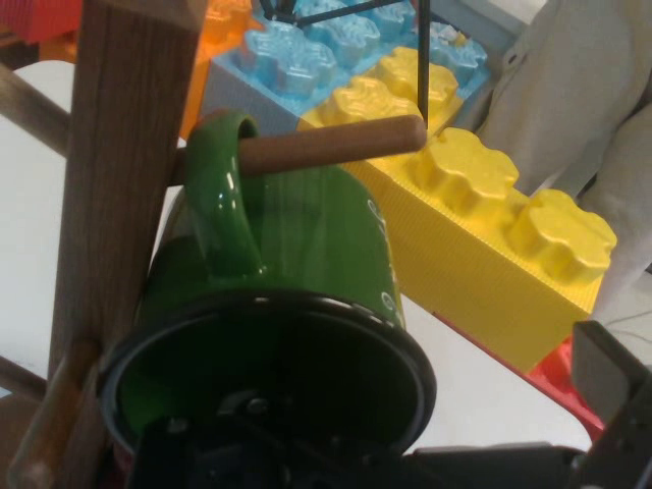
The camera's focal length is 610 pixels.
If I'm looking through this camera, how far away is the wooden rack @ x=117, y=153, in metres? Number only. 0.145
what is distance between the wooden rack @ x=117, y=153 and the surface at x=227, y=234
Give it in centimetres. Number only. 3.2
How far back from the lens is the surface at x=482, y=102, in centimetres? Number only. 105.2
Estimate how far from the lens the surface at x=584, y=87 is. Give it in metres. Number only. 0.836
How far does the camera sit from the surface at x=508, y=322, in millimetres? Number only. 836
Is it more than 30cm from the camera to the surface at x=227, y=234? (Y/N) N
